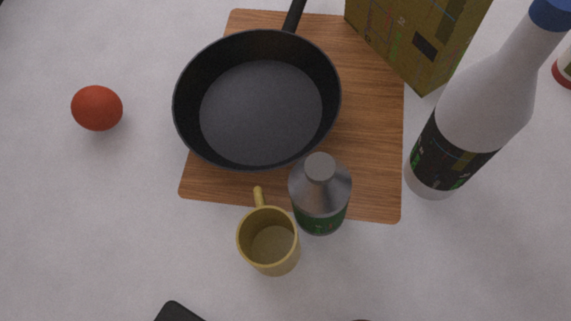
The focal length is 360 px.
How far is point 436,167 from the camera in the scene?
0.395m

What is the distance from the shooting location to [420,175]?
0.436 m

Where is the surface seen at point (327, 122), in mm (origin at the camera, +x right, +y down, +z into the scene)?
(58, -53, 505)

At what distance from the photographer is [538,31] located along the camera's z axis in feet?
0.758

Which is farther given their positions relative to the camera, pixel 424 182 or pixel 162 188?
pixel 162 188

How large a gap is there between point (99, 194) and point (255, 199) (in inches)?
9.69

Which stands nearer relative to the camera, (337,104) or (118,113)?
(337,104)

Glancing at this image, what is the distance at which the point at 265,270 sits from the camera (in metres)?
0.399

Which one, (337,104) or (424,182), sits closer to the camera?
(424,182)

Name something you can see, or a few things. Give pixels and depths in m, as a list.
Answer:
- ball (96, 108): 0.508 m
- bottle (492, 95): 0.284 m
- pan (258, 96): 0.559 m

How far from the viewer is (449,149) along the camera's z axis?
35.5 cm

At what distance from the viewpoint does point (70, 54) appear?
2.066 ft

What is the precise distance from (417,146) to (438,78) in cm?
15.0

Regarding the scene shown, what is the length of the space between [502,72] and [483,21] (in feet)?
1.285

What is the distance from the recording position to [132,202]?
0.510 m

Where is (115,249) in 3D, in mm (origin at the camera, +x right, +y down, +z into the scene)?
(-221, 116, 485)

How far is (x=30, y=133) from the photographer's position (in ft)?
1.871

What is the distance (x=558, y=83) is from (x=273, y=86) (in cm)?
43.0
